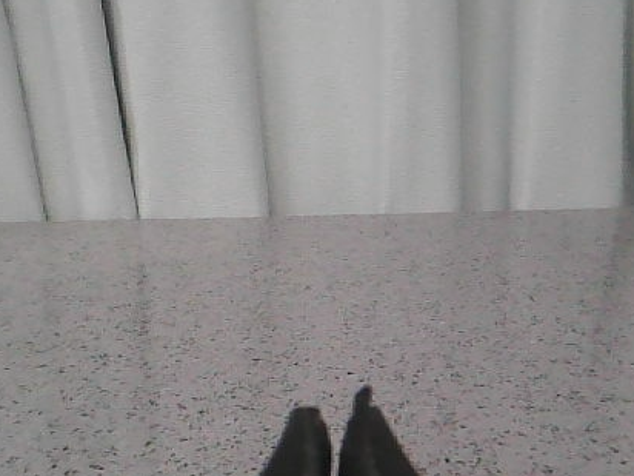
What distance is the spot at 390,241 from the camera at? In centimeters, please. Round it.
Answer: 55 centimeters
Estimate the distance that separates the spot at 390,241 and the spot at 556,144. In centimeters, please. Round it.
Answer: 17 centimeters
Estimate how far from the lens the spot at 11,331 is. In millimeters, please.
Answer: 424 millimeters
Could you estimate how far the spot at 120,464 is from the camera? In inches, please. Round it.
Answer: 12 inches
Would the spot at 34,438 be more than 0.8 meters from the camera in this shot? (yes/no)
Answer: No
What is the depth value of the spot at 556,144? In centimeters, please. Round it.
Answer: 61 centimeters
